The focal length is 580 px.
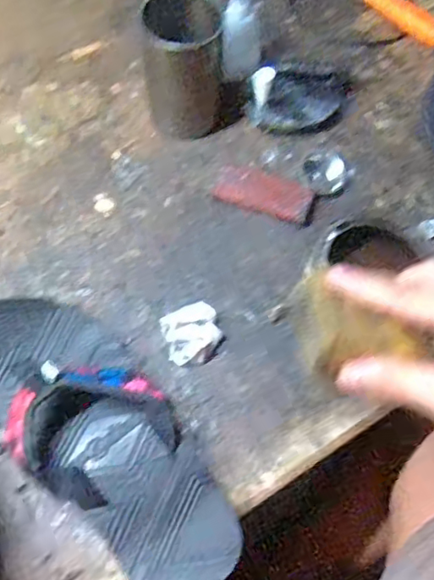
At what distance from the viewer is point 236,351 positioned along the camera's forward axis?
0.493 meters

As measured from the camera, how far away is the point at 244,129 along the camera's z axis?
602 mm

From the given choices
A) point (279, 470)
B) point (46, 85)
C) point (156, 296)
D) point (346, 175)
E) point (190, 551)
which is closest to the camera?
point (190, 551)

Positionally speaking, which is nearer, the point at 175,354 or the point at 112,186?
the point at 175,354

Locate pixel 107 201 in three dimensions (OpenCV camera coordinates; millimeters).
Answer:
(-106, -84, 568)

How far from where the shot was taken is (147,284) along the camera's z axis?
0.525m

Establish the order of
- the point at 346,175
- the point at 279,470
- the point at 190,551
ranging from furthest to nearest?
the point at 346,175
the point at 279,470
the point at 190,551

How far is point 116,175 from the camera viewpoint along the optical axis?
58.3 cm

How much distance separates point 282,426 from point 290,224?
0.192 meters

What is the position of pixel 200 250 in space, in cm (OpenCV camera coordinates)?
(-1.6, -3.6, 53.8)

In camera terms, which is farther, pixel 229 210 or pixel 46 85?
pixel 46 85

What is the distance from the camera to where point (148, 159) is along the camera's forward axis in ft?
1.941

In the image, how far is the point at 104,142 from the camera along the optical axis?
1.979ft

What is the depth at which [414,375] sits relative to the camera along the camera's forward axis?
12.80 inches

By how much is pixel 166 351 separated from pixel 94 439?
3.97 inches

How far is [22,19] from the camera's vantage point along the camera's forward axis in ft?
2.246

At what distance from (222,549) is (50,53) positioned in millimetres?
548

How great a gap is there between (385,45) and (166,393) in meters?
0.462

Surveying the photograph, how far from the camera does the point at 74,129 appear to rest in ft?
2.014

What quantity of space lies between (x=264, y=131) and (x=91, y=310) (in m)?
0.256

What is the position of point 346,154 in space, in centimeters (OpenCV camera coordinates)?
(12.9, -13.4, 59.6)

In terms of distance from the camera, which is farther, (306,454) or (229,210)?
(229,210)

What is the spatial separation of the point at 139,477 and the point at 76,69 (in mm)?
457
